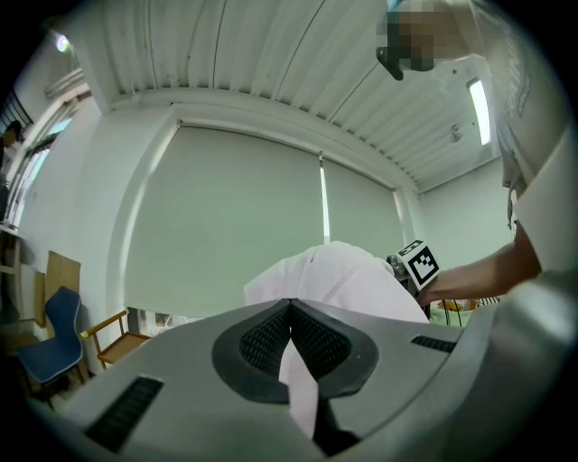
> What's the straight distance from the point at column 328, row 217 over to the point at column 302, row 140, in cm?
Just about 102.0 cm.
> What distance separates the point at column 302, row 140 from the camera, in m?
Estimated at 1.500 m.
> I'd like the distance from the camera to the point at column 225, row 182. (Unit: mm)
Around 1142 mm.
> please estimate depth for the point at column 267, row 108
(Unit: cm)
The camera is 122.4 cm from the point at column 267, row 108.
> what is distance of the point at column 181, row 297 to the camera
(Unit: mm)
Roughly 805 mm.
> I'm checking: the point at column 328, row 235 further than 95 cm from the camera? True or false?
True.
